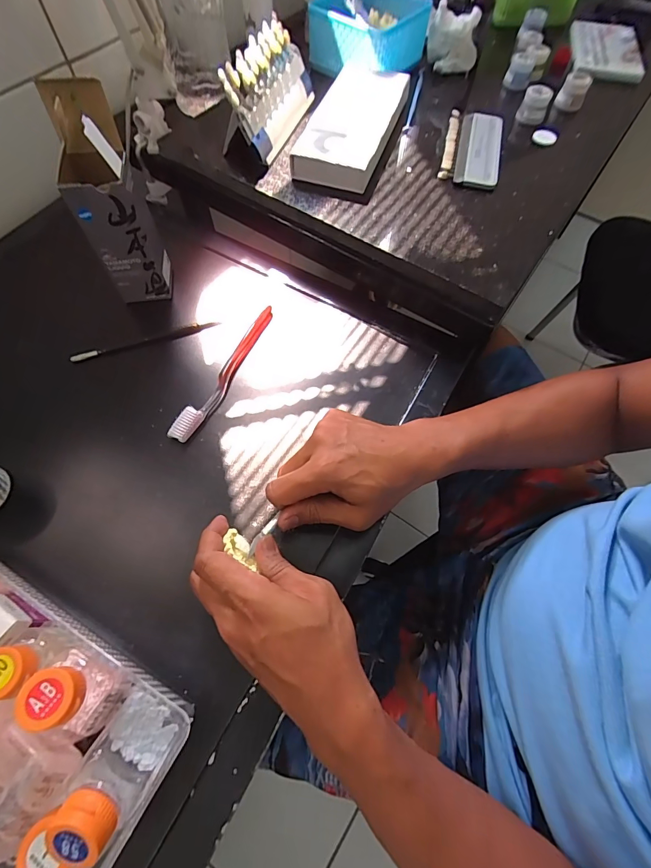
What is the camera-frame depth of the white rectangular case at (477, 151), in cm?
48.5
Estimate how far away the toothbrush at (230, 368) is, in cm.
42.2
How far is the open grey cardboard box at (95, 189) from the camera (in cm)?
39.2
